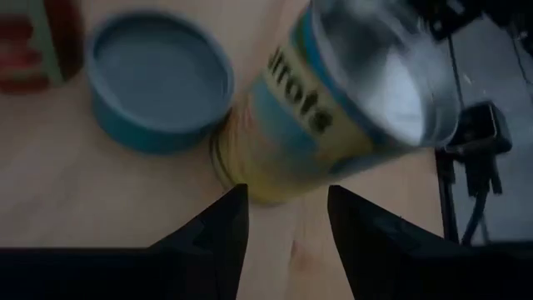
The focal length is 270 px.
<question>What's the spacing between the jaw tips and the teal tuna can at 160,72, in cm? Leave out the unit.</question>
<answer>8.8</answer>
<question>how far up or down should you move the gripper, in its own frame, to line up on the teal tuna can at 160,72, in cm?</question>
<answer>up 4.7</answer>
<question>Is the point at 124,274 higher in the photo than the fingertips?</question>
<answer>no</answer>
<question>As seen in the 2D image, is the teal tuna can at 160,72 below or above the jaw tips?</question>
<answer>above</answer>
